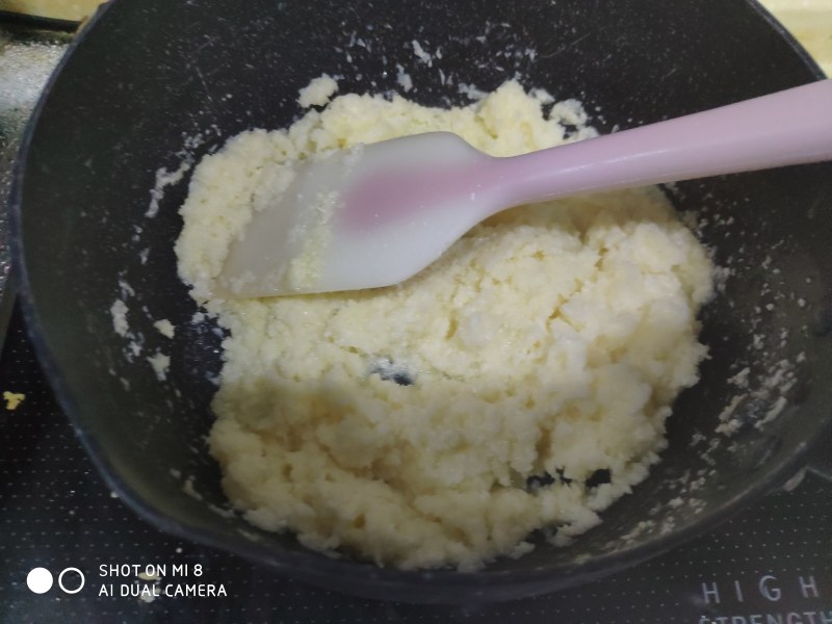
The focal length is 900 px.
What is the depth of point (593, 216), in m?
0.26
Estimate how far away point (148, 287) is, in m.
0.25
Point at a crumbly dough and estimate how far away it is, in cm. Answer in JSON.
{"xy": [451, 353], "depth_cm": 24.5}
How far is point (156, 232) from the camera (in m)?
0.25
